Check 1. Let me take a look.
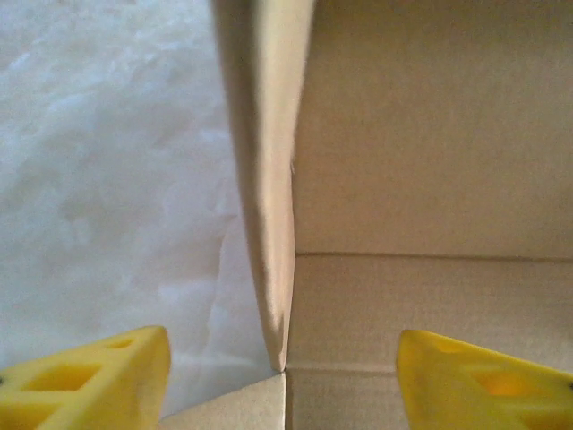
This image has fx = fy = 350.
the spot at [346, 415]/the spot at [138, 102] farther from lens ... the spot at [138, 102]
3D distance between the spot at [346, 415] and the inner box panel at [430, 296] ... 2.2 in
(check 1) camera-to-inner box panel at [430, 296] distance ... 5.4 in
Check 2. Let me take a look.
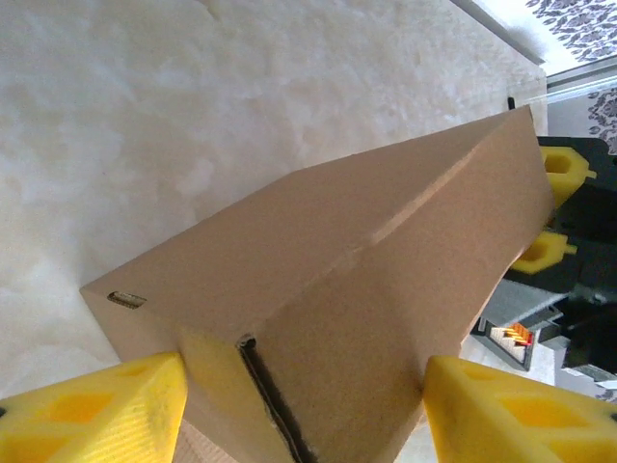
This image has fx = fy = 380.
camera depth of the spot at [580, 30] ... 20.3 in
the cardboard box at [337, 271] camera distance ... 3.2 in
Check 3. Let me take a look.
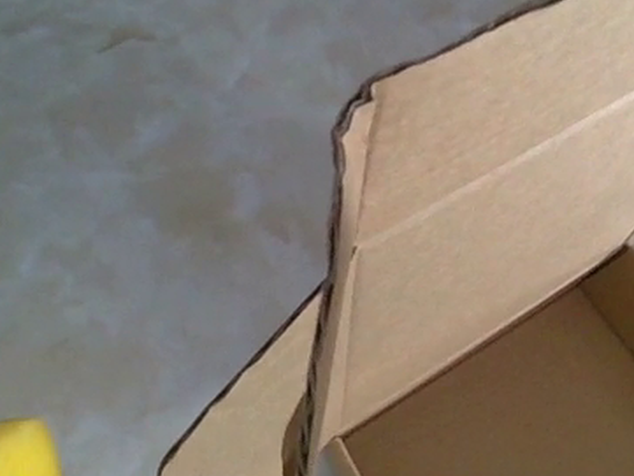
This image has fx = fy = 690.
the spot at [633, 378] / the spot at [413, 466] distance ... 4.4 in
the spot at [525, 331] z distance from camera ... 12.6 in
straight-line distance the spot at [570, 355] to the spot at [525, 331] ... 0.9 in
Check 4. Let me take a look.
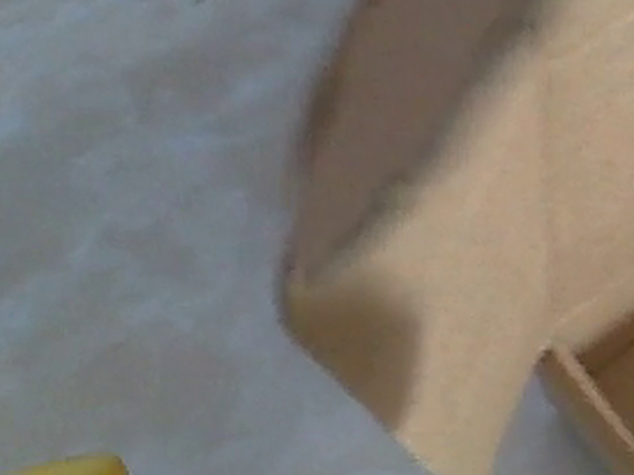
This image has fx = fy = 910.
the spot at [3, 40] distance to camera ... 14.6 in
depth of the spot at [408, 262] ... 3.7 in
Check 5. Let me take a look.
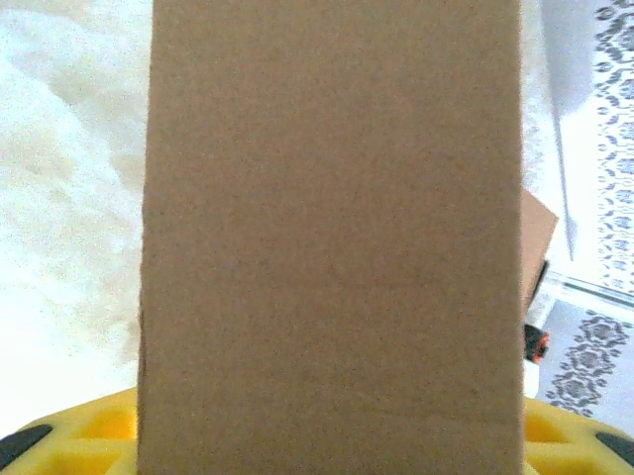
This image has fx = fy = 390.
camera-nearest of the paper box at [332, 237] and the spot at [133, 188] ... the paper box at [332, 237]
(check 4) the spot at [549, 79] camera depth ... 4.7 in
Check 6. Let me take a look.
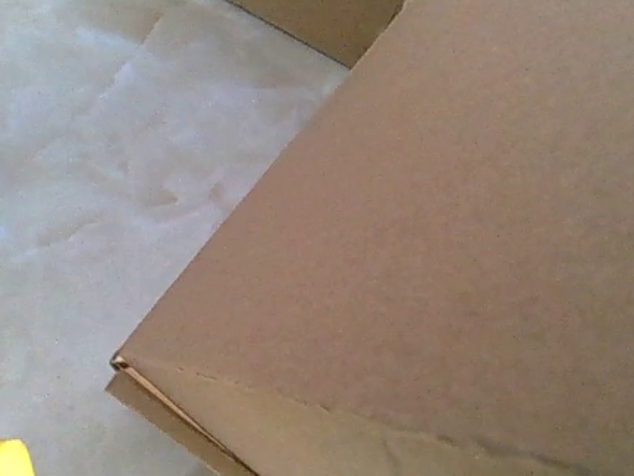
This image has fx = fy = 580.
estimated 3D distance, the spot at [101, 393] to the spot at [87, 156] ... 3.4 in
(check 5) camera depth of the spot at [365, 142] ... 2.1 in
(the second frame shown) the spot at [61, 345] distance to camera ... 6.8 in
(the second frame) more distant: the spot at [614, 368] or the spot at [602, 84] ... the spot at [602, 84]
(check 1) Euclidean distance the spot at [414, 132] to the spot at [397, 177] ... 0.7 in
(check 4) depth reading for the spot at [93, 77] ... 13.9 in
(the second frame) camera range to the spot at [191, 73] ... 8.5 in
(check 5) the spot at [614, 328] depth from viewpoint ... 27.6 in
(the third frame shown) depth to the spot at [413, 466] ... 11.7 in
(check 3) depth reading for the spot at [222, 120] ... 13.6 in
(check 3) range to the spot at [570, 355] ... 12.5 in
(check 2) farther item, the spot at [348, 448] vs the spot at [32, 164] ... the spot at [32, 164]
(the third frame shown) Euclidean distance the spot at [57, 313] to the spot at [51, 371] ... 1.0 in
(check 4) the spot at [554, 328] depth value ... 7.8 in
